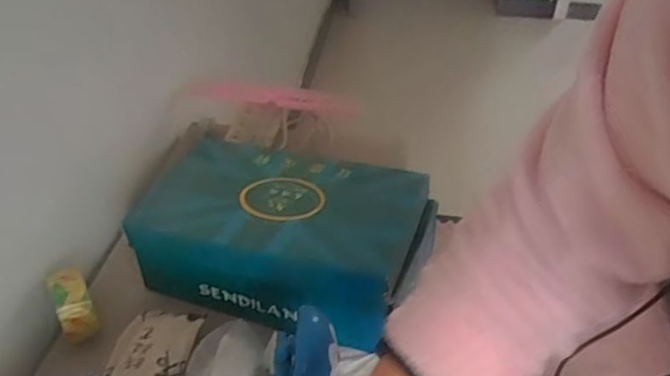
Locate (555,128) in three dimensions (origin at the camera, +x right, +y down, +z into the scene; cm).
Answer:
(12.2, -3.3, 31.9)

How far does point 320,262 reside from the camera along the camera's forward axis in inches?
26.39

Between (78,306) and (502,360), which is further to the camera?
(78,306)

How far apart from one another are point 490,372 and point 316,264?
328 mm

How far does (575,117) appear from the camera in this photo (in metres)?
0.300

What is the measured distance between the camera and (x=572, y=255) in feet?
1.057

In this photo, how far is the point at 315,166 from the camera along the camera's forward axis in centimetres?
78.2

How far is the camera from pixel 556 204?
315 millimetres

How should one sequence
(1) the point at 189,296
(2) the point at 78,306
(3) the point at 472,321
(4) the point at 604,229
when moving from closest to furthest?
(4) the point at 604,229 → (3) the point at 472,321 → (2) the point at 78,306 → (1) the point at 189,296

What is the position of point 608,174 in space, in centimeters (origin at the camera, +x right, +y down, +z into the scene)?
(13.7, -0.7, 28.5)

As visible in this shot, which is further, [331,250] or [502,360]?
[331,250]

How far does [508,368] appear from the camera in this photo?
370 mm

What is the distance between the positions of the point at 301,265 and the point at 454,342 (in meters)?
0.325

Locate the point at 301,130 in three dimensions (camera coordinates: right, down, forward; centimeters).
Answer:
(-6.1, -10.5, 107.1)

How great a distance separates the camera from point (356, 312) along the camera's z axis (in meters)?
0.694

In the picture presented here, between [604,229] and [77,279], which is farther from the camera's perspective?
[77,279]

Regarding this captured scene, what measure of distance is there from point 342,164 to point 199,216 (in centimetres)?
19.6

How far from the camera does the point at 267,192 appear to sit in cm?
75.0

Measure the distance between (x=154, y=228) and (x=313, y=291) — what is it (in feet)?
0.665

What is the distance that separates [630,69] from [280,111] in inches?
33.12

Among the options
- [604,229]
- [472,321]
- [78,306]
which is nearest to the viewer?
[604,229]

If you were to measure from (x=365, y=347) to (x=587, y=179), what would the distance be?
45.8 cm

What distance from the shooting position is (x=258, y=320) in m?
0.723
